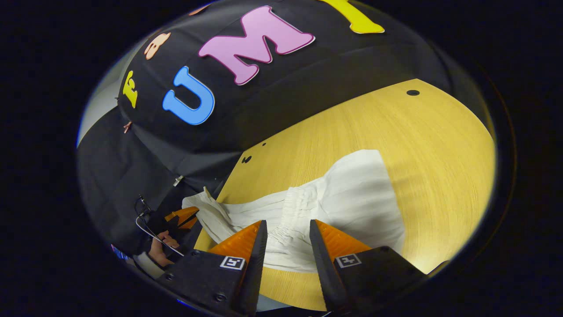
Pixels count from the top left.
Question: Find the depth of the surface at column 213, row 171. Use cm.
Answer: 94.9

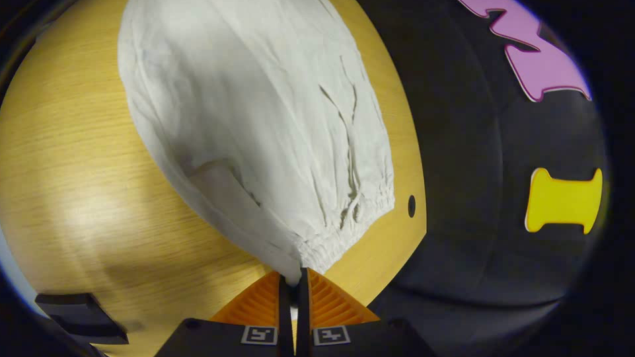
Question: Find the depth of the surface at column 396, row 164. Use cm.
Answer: 39.5

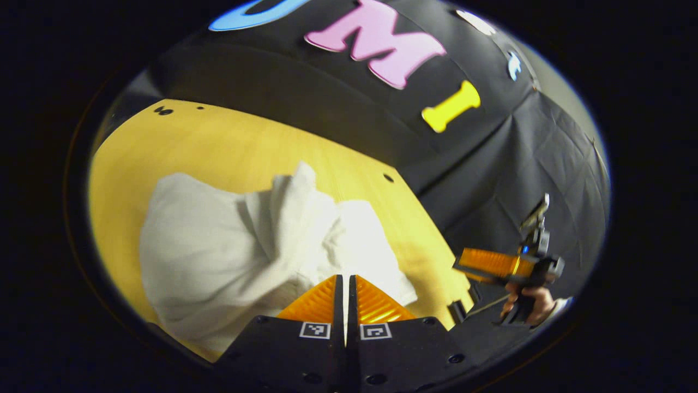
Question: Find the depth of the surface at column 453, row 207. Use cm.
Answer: 82.5

